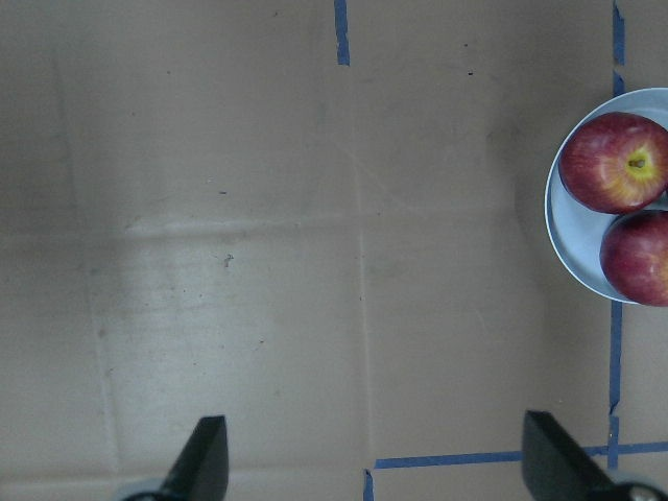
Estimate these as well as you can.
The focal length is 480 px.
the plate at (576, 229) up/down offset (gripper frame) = 5 cm up
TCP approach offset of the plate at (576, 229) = 27 cm
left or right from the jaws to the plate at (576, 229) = Right
